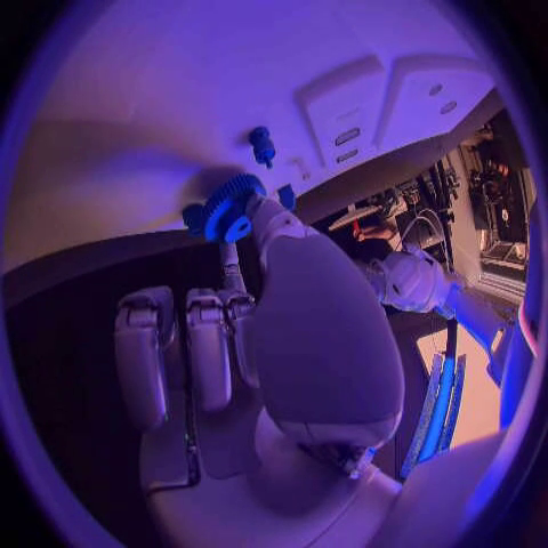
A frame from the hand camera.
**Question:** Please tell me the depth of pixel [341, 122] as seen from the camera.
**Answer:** around 84 millimeters

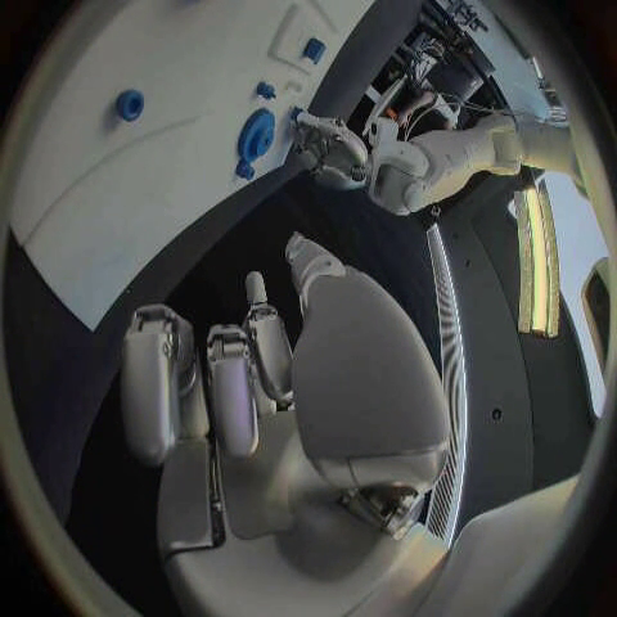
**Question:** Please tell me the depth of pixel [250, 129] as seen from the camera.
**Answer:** around 155 millimeters

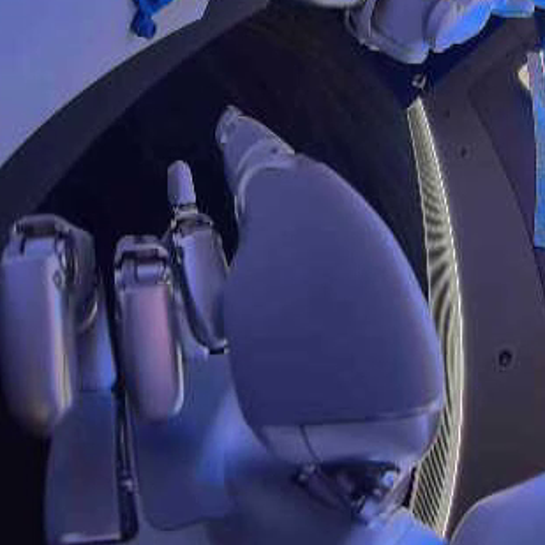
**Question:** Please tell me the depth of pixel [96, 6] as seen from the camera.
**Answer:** around 96 millimeters

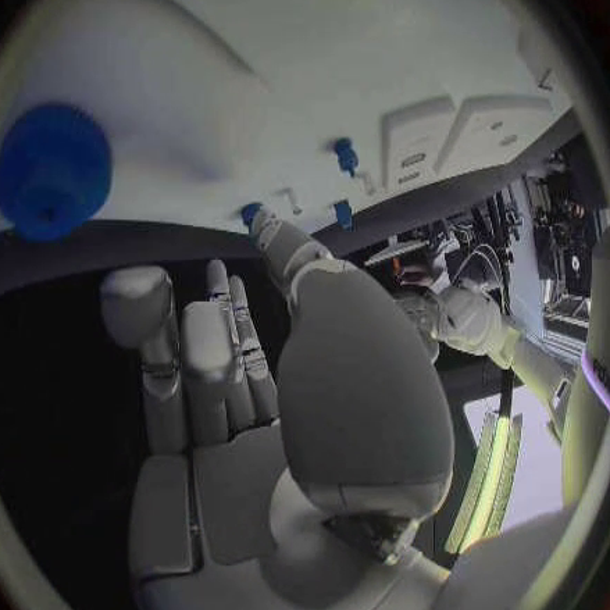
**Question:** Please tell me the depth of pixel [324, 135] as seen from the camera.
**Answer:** around 104 millimeters

